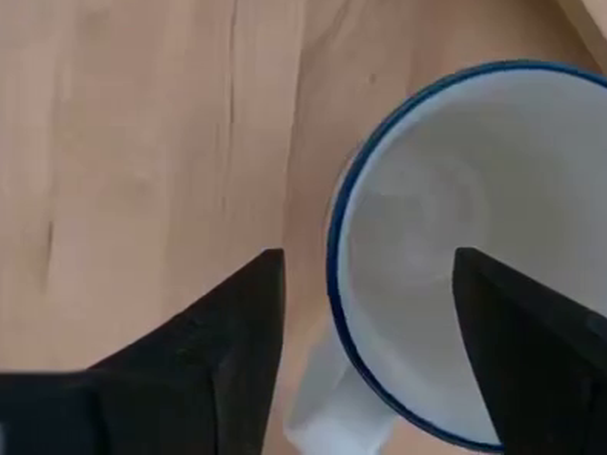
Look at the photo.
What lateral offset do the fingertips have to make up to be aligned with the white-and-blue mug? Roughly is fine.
5 centimetres to the right
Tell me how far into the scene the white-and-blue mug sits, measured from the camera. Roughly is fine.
approximately 15 centimetres
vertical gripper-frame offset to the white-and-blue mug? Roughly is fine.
1 centimetre up
